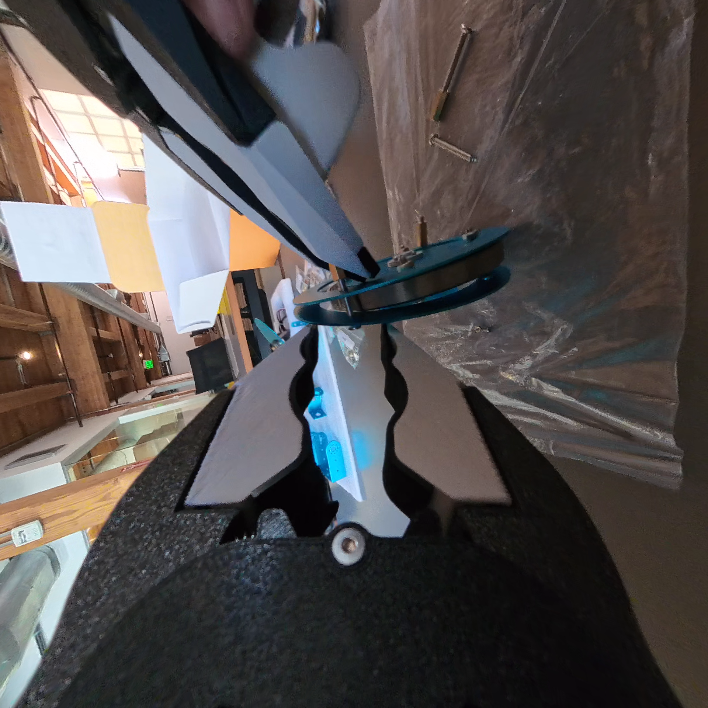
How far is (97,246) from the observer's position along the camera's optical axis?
1060mm

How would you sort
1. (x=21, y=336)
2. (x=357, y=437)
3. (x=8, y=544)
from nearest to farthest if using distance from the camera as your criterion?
(x=357, y=437)
(x=8, y=544)
(x=21, y=336)

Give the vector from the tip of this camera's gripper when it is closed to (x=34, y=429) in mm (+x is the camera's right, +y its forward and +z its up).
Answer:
(-4976, 4468, -1193)

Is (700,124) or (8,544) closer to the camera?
(700,124)

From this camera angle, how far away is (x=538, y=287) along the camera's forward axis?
16.1 centimetres

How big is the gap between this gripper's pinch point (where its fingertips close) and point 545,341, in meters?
0.106

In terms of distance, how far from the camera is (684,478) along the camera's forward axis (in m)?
0.126

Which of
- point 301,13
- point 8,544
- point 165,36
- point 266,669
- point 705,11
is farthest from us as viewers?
point 8,544

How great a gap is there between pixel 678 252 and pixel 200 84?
0.170m

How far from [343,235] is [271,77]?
5.3cm

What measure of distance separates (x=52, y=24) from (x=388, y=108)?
0.660 ft

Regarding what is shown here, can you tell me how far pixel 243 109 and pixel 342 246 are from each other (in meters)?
0.050

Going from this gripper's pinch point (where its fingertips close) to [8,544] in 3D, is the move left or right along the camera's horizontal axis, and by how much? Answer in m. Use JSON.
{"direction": "left", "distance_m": 2.158}

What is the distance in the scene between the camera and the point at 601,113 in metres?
0.123

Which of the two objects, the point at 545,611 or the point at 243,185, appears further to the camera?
the point at 243,185

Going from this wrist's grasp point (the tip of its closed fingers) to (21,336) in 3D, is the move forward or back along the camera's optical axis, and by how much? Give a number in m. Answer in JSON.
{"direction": "forward", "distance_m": 4.764}

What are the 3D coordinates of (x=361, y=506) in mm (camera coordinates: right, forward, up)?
(12, 453, -232)

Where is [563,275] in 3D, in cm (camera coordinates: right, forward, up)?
(10.5, 14.9, 3.9)

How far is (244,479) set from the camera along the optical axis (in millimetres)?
66

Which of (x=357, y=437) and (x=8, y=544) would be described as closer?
(x=357, y=437)

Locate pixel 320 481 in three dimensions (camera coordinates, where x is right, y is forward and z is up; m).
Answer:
(-0.062, 0.549, -0.236)

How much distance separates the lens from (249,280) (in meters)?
1.305

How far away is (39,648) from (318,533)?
15.576ft

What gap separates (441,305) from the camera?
0.383ft

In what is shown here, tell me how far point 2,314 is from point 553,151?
6.306m

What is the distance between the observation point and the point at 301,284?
460 millimetres

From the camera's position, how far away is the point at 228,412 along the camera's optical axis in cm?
8.4
